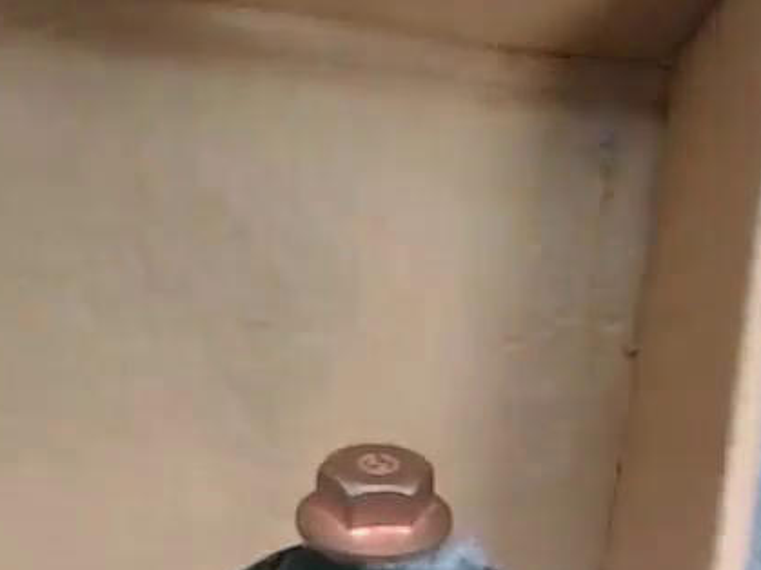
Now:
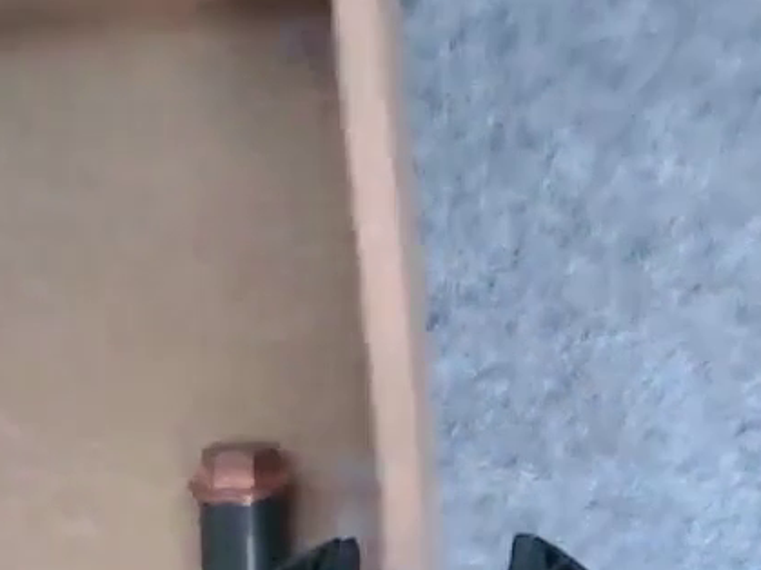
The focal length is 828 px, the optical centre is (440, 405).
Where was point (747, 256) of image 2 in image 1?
out of view
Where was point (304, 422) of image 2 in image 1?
[519, 476]
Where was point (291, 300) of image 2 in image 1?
[534, 364]
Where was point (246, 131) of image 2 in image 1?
[530, 208]
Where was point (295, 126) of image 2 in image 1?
[575, 213]
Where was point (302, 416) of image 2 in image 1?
[519, 471]
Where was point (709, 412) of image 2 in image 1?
out of view
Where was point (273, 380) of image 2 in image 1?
[500, 432]
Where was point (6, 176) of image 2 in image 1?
[303, 200]
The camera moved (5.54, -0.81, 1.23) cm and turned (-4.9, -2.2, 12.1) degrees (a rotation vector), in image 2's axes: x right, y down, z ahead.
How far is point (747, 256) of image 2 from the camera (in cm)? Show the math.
In image 1: out of view, so can't triangulate
Depth ≈ 16.8 cm
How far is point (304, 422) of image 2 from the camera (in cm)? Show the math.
In image 1: (519, 476)
Lens distortion: small
Corrected for the turn = (519, 476) rotated by (4.9, 2.2, -12.1) degrees = (556, 384)
Disparity in x = 556 - 304 = 252 px
Pixels from centre = 556 - 440 = 116 px
Depth = (focal length · move right - pixels from centre · move ahead) / disparity = (828 · 5.54 - 116 · 1.23) / 252 = (4587.12 - 142.68) / 252 = 4444.44 / 252 = 17.6 cm
